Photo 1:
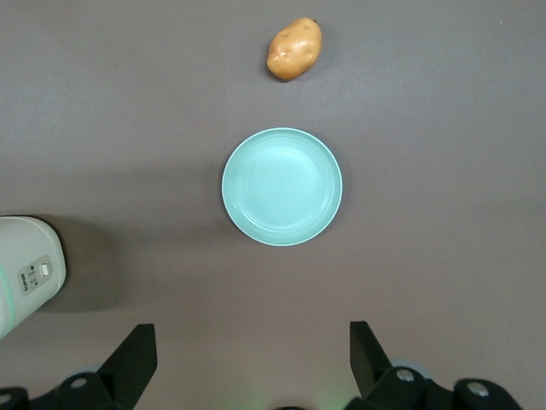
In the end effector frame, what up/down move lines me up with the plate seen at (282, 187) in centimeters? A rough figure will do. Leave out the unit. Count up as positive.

+3

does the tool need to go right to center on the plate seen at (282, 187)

yes

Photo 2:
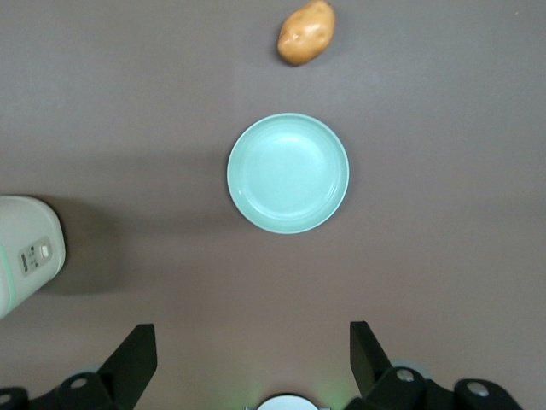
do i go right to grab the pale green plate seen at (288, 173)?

yes

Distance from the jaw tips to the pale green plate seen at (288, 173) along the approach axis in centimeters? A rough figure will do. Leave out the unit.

41

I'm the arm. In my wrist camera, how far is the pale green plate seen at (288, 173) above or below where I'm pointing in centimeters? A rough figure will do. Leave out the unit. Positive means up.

+5

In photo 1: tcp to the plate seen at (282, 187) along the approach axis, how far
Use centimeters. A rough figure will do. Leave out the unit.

41

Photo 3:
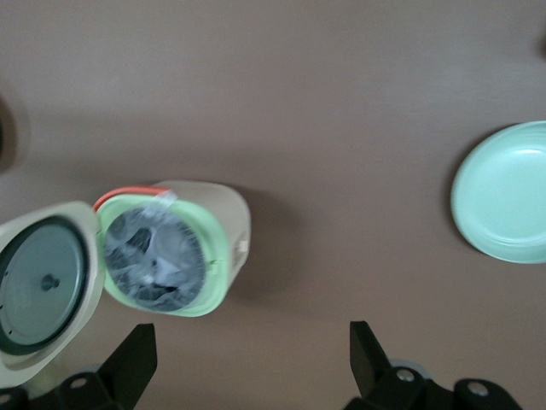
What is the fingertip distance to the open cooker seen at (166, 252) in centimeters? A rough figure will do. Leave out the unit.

27

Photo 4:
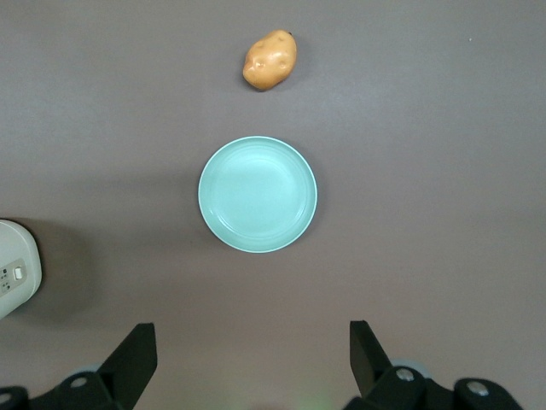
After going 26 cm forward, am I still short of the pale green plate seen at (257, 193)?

yes

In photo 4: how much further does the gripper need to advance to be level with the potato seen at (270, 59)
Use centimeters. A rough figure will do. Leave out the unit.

36

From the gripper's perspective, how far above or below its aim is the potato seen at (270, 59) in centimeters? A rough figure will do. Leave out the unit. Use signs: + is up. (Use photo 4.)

+22

